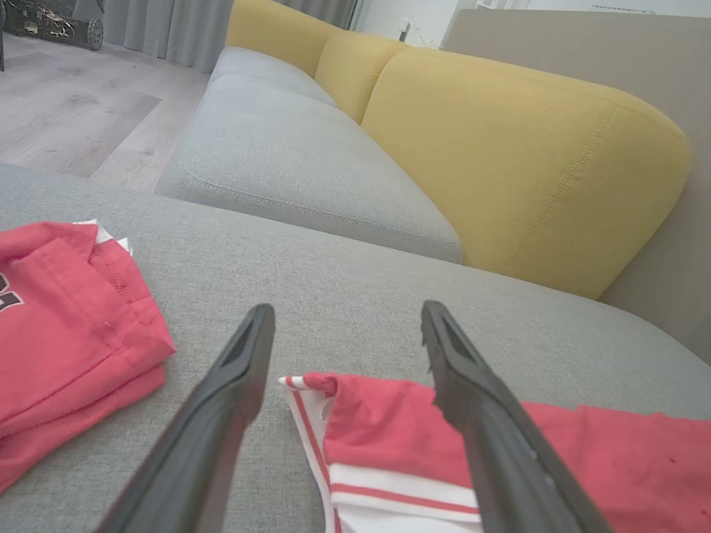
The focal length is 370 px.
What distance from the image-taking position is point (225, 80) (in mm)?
1210

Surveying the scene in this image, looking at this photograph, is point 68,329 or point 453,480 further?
point 453,480

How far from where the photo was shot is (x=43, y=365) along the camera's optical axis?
0.15m

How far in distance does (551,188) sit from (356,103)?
3.977 ft

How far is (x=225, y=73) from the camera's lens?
4.697 feet

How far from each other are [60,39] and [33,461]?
10.634 feet

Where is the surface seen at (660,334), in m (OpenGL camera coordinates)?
(0.494, -0.111, -0.598)

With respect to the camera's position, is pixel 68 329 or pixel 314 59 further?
pixel 314 59

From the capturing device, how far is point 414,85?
119.4 centimetres

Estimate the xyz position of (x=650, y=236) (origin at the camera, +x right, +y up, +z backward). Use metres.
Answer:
(0.589, 0.060, -0.746)

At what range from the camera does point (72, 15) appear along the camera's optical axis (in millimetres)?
2374

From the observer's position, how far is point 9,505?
0.426 feet

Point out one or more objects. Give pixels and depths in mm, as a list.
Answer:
- pale wood floor (10, 106): 1294 mm

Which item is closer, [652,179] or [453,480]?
[453,480]

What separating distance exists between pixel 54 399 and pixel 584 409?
1.121ft

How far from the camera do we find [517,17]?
4.249ft

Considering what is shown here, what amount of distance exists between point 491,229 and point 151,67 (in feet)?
9.53

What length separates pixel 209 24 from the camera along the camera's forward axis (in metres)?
3.03
